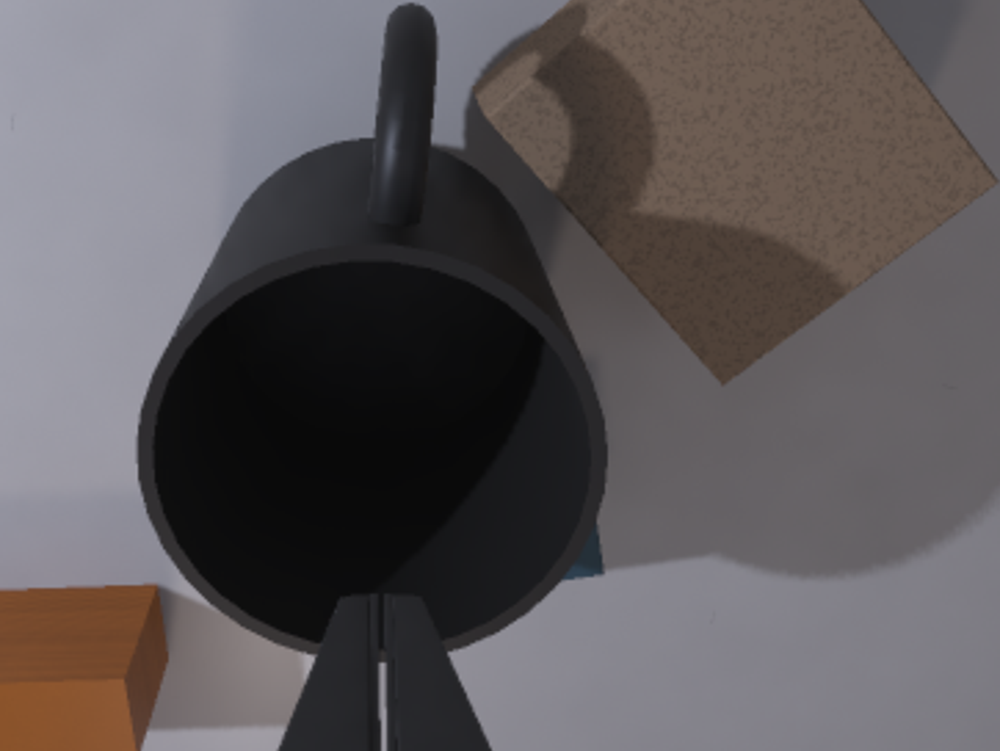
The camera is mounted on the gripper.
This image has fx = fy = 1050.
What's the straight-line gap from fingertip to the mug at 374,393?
13.7 cm
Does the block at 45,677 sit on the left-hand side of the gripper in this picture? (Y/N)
Y
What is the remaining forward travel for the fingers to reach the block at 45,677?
8.7 cm
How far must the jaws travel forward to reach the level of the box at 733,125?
10.0 cm
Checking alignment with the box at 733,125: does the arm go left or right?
right
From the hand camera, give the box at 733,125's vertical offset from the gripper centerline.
up 3.6 cm
